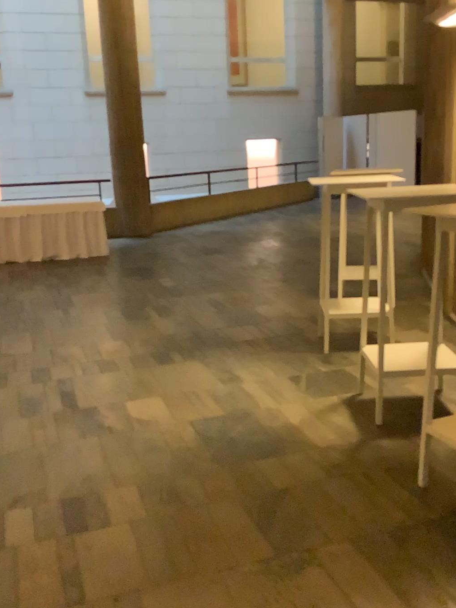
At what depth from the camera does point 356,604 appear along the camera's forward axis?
223 cm

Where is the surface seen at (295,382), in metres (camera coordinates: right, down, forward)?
(0.41, 0.47, 4.29)

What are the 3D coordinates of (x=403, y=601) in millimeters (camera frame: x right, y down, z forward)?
(560, 947, 2234)

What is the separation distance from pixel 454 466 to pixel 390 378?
94 centimetres

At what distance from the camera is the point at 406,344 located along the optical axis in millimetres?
3947

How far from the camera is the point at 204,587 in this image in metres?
2.37

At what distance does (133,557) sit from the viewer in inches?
101

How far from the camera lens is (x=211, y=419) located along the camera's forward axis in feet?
12.5

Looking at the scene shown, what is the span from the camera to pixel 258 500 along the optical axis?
2932mm

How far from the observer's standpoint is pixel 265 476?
3.13 m

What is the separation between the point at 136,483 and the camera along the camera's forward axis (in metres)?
3.13

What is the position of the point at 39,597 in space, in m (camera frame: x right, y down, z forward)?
(-0.62, 0.97, 2.37)

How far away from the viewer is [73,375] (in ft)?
15.1
